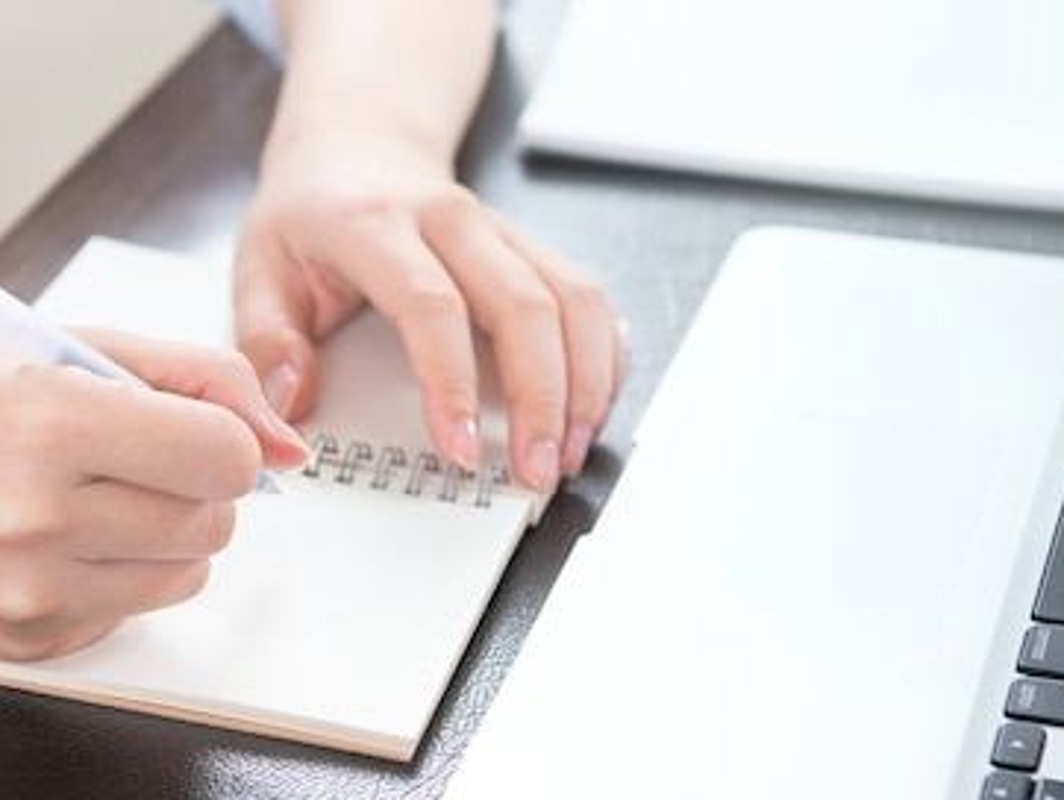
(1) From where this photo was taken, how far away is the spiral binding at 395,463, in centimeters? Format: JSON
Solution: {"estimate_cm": 94.6}
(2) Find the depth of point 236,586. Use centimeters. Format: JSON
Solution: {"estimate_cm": 89.6}
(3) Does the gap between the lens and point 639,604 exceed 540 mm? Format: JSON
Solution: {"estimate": true}
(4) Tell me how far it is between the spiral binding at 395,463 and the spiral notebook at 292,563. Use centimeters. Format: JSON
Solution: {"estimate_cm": 5.7}
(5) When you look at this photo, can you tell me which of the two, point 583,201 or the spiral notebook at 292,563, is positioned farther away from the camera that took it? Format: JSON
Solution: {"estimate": "point 583,201"}
